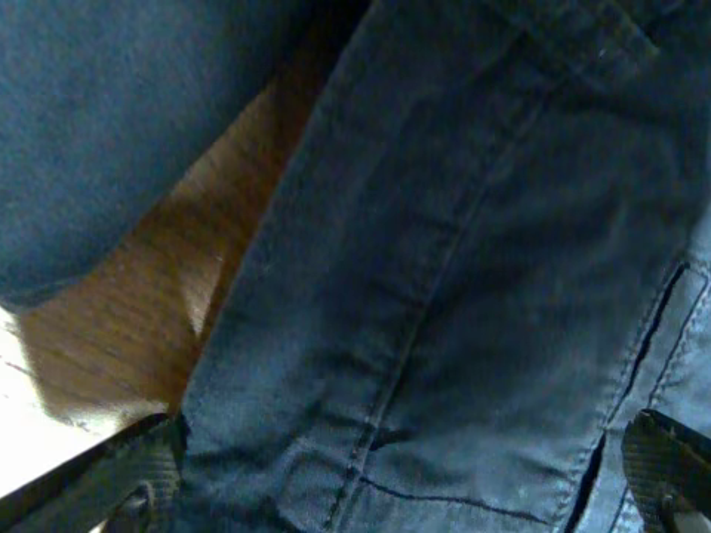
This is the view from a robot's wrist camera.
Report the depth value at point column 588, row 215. Approximately 13.1 centimeters
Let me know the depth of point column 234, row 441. Approximately 11.6 centimeters
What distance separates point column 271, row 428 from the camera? Approximately 11.8 centimeters
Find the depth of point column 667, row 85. Approximately 12.9 centimeters
